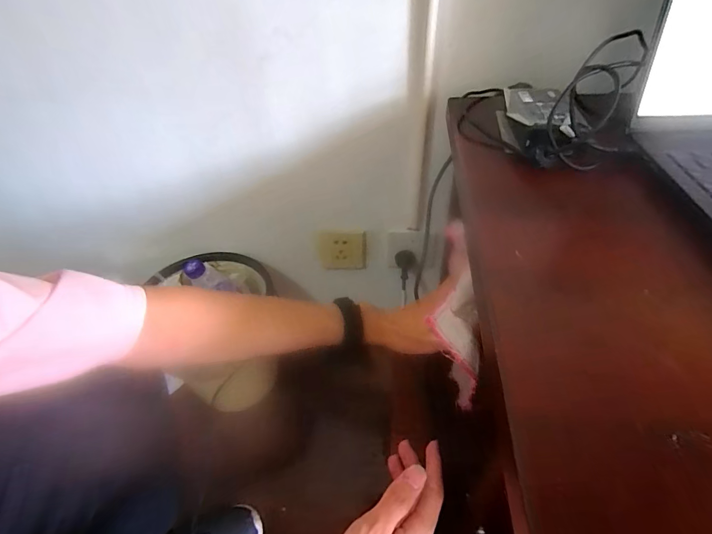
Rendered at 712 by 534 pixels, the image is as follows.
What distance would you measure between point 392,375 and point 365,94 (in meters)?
0.57

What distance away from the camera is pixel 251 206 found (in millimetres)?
695

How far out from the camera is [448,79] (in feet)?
1.74

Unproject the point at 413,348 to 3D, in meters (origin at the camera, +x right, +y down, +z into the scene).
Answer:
(0.066, 0.093, 0.425)

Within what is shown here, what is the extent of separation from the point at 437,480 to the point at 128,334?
28.8 centimetres

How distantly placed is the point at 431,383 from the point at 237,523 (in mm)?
429

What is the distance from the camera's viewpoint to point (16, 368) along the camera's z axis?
0.853 ft

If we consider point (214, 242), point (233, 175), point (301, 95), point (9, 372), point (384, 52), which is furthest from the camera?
point (214, 242)

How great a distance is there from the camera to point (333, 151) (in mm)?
599

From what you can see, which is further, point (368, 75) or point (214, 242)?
point (214, 242)

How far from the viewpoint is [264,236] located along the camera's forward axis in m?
0.72

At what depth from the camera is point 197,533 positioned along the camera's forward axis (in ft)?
1.91

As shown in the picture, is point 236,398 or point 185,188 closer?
point 185,188

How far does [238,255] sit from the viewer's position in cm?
75.0

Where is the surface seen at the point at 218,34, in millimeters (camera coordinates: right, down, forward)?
(-195, -330, 531)

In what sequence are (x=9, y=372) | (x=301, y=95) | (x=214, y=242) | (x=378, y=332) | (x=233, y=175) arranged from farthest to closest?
(x=214, y=242)
(x=233, y=175)
(x=301, y=95)
(x=378, y=332)
(x=9, y=372)

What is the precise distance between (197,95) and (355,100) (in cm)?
26.8

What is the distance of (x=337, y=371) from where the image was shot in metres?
0.85

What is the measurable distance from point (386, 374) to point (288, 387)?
0.22 metres

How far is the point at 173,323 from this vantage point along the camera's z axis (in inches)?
13.09

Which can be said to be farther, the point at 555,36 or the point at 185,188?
the point at 185,188

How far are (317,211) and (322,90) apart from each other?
0.668 feet

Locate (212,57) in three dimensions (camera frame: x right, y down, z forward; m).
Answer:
(-0.213, -0.312, 0.556)
